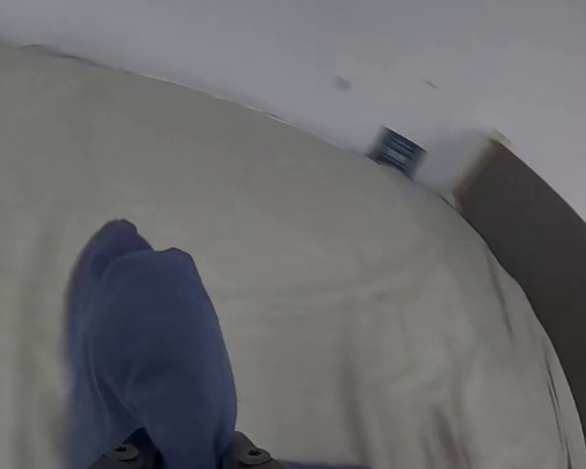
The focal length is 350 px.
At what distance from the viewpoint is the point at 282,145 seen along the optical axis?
2.887 ft

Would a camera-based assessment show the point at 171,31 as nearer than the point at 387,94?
Yes

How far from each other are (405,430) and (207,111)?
30.86 inches

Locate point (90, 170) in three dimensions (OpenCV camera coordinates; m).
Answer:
(-0.275, -0.096, 0.434)

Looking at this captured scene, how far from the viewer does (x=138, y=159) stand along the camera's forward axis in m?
0.514

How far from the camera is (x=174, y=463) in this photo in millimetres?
80

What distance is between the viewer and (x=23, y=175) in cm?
36.2

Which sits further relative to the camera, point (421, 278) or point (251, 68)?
point (251, 68)

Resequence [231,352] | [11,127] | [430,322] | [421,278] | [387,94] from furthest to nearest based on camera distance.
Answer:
[387,94] > [421,278] > [430,322] > [11,127] > [231,352]

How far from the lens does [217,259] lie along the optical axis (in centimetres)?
43.1

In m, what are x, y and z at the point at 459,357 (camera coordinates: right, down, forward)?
(0.290, 0.193, 0.545)

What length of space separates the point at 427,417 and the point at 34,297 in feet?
1.596

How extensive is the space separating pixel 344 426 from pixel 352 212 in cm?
47.1

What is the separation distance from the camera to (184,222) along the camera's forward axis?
1.478 feet

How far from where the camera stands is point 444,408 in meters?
0.445

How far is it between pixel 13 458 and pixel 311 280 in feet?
1.346

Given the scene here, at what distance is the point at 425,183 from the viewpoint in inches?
53.05

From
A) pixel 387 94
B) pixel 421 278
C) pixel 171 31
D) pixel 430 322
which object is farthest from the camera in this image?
pixel 387 94

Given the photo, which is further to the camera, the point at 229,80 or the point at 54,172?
the point at 229,80

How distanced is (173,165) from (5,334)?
384 millimetres

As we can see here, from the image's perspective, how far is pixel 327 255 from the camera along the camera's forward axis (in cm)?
56.5

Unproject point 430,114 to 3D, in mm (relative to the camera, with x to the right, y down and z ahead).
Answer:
(501, -423, 1187)

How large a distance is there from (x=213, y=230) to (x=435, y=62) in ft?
3.394
